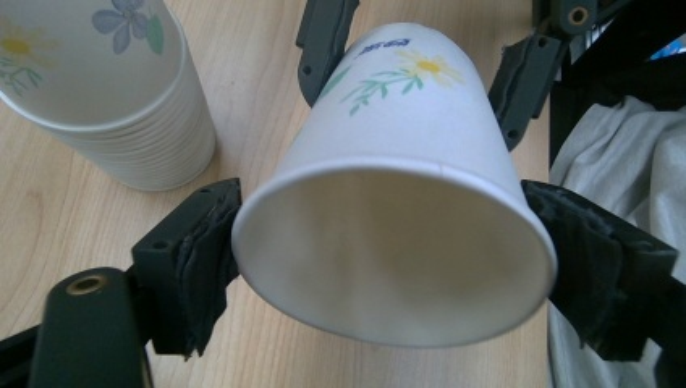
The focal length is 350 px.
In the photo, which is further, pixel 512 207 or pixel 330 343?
pixel 330 343

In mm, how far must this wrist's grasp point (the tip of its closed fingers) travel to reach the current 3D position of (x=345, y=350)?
142

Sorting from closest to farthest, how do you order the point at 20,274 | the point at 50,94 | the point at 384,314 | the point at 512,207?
the point at 512,207
the point at 384,314
the point at 50,94
the point at 20,274

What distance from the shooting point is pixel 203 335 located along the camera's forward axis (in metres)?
0.074

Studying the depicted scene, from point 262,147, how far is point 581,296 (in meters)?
0.207

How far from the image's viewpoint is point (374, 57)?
0.087m

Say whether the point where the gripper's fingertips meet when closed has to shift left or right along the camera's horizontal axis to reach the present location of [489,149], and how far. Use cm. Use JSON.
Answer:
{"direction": "right", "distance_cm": 1.8}

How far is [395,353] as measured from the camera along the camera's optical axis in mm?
228

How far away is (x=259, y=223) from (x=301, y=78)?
0.055 m

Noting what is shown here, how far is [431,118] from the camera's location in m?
0.065

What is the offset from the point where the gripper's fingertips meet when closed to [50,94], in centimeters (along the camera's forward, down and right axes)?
(0.1, -4.0, -10.6)

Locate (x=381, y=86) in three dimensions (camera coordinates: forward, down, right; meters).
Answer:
(0.074, -0.023, 0.008)

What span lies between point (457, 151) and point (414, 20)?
0.912 feet

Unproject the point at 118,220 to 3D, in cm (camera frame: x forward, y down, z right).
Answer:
(21.4, 1.6, -13.7)

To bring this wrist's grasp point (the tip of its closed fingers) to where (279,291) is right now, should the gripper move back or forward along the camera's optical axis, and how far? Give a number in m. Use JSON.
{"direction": "back", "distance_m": 0.027}

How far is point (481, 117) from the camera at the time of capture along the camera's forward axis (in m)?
0.075

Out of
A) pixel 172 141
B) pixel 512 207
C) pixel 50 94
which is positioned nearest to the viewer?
pixel 512 207

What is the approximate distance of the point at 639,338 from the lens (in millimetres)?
68

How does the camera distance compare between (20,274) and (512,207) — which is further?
(20,274)

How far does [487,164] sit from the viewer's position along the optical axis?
0.061m

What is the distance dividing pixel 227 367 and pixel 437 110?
7.95 inches

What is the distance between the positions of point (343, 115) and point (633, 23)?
0.450m

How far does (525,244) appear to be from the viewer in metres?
0.074

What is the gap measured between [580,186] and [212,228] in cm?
30.8

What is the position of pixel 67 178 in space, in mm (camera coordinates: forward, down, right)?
(214, -10, -170)

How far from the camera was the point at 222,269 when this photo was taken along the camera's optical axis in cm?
8.1

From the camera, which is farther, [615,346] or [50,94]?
[50,94]
